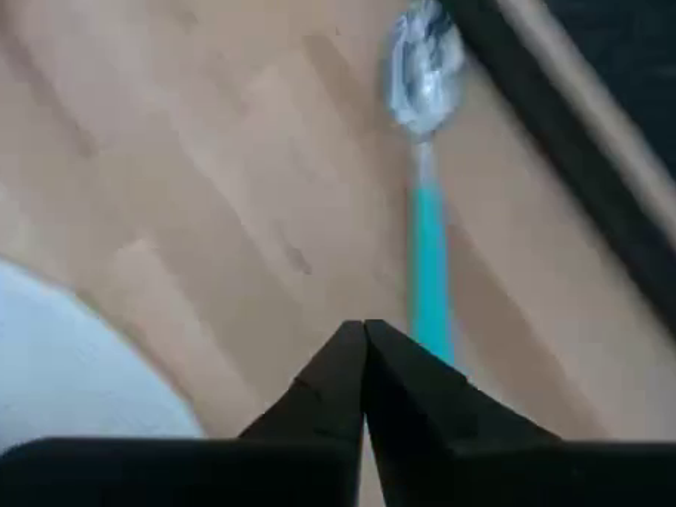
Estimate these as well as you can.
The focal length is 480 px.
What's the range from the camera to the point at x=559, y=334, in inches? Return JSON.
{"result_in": 9.5}
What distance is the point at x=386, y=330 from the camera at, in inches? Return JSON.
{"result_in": 3.9}
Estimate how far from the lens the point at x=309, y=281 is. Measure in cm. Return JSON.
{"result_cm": 23.6}
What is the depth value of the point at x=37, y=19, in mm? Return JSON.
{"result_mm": 237}
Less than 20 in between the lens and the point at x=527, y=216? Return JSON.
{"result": true}
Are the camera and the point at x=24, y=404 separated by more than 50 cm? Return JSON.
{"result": false}
